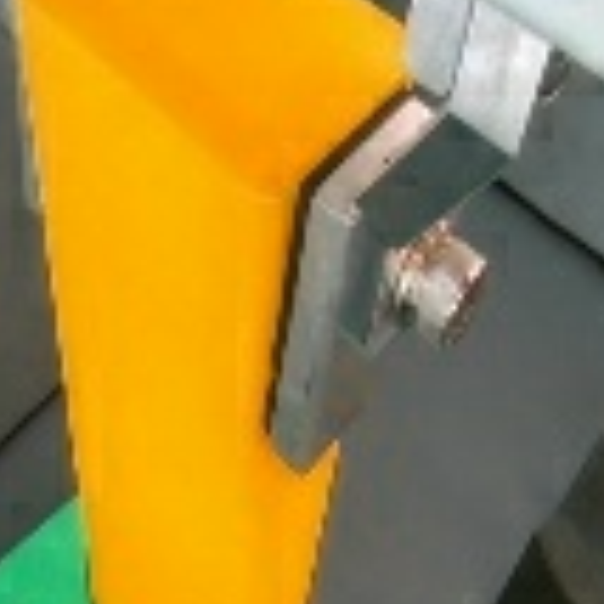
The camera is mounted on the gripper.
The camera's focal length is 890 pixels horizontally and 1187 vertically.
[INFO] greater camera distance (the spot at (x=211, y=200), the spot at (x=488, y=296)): the spot at (x=488, y=296)
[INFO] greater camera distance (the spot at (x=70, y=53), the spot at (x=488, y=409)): the spot at (x=488, y=409)
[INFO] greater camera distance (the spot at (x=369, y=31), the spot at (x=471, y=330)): the spot at (x=471, y=330)
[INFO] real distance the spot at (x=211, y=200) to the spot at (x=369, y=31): 1.1 in
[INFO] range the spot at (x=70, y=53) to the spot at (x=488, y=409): 17.7 in
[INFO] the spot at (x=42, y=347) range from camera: 19.4 in
